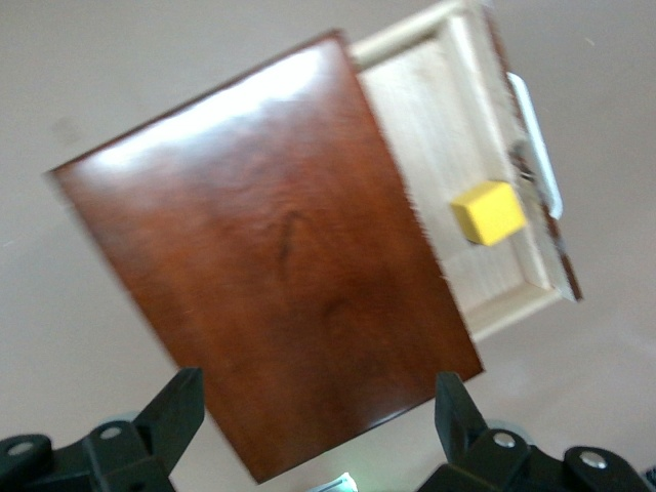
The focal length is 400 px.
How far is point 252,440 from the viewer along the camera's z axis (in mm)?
383

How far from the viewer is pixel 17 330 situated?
0.540 metres

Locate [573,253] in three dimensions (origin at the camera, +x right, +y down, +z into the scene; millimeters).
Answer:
(374, 5, 608)

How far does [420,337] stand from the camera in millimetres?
378

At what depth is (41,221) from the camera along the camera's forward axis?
0.512 meters

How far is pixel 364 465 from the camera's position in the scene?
65.9 centimetres

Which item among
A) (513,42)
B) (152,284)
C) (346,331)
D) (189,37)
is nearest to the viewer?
(152,284)

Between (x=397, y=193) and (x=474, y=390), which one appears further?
(x=474, y=390)

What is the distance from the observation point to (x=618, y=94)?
55.6 centimetres

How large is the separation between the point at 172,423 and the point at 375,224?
24.9cm

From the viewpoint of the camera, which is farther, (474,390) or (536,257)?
(474,390)

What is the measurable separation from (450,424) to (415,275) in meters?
0.237

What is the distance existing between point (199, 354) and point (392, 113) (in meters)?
0.309

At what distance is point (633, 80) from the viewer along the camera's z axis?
1.816 feet

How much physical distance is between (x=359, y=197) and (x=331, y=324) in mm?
118

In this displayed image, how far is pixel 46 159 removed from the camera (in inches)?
19.51

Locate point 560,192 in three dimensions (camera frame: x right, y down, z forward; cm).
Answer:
(33.8, -8.6, 58.2)

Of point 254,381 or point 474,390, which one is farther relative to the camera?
point 474,390

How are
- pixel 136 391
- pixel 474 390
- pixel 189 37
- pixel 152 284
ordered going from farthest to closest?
1. pixel 474 390
2. pixel 136 391
3. pixel 189 37
4. pixel 152 284

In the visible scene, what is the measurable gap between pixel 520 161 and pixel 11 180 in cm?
60.1

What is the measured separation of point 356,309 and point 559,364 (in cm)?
47.7

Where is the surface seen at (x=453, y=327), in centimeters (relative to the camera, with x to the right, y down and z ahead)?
(11.7, 7.4, 37.9)

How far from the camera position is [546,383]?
0.658 metres
